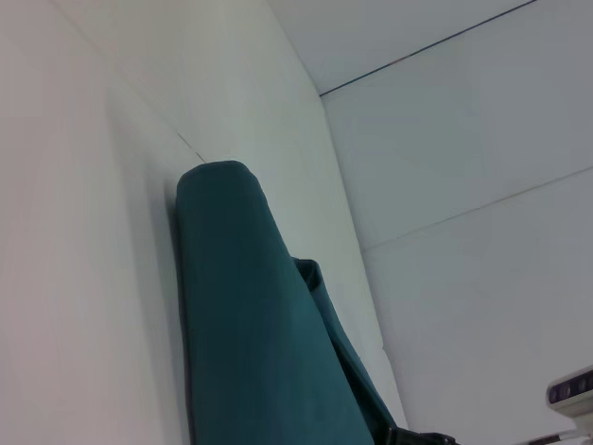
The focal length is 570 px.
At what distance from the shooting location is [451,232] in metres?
0.97

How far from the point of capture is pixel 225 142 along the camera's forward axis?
54.3cm

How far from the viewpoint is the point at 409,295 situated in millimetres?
960

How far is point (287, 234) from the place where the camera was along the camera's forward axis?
0.62m

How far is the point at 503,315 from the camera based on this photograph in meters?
0.88

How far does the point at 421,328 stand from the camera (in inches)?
36.55

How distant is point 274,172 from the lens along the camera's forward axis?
669mm

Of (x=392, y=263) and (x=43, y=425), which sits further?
(x=392, y=263)

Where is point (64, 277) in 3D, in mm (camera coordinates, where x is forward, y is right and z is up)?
(262, -105, -25)

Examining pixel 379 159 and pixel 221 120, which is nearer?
pixel 221 120

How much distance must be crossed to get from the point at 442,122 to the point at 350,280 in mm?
391

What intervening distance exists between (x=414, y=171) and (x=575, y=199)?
0.880ft

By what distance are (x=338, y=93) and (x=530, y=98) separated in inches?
14.63

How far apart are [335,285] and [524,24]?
26.67 inches

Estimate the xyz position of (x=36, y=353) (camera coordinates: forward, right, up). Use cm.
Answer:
(23.0, -10.3, -5.2)

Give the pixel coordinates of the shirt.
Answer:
(252, 336)

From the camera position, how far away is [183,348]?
336 millimetres

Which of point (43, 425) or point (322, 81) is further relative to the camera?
point (322, 81)
